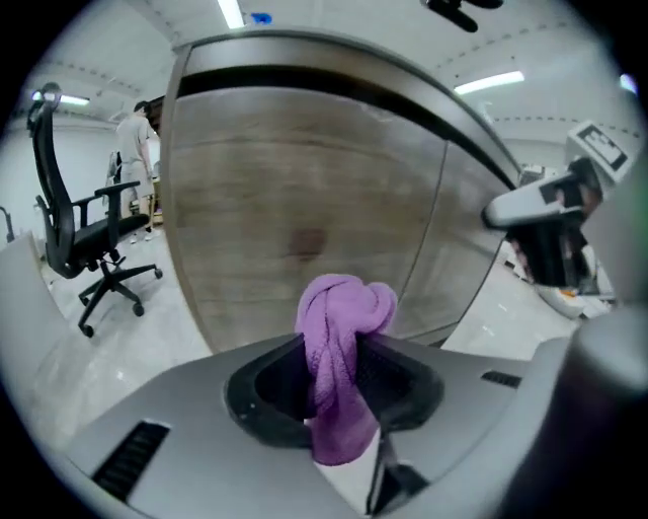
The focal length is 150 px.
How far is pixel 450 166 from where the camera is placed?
0.188 metres

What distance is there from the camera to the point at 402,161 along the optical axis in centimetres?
17.2

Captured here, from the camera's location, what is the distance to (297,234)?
18.5 centimetres

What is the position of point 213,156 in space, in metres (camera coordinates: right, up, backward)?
(-0.122, 0.109, -0.123)

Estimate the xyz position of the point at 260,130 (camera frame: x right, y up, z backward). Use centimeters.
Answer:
(-6.9, 13.4, -12.5)

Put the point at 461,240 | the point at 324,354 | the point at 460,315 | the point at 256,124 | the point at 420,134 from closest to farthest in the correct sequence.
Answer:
the point at 324,354, the point at 256,124, the point at 420,134, the point at 461,240, the point at 460,315

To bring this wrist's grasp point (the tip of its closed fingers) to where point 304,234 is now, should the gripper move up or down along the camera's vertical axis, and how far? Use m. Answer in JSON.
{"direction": "up", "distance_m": 0.083}

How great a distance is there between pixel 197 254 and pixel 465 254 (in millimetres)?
509

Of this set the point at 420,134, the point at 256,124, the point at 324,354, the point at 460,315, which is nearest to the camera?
the point at 324,354

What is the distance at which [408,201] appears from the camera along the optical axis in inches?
7.87

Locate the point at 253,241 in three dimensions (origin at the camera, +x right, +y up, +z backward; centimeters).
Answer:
(-9.0, 2.0, -17.6)

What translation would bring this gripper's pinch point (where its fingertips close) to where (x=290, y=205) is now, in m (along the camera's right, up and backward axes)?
(-0.050, 0.115, -0.058)

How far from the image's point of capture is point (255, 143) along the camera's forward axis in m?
0.130

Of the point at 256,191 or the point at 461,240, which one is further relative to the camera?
the point at 461,240

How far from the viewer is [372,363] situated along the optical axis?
7.2 cm

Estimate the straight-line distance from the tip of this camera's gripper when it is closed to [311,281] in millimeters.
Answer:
116

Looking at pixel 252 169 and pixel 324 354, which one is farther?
pixel 252 169

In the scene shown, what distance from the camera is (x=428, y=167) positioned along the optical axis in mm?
183

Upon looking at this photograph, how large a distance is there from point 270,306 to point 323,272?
10.0 cm

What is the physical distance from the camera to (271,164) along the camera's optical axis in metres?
0.144

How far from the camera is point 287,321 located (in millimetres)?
246

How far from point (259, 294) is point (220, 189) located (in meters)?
0.148

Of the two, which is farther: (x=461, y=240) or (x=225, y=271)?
(x=461, y=240)

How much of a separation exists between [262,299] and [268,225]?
113 mm

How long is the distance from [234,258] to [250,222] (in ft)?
0.176

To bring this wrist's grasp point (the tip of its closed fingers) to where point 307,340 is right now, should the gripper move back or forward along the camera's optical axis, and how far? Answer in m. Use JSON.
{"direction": "back", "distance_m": 0.029}

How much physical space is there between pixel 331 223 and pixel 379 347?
0.494 ft
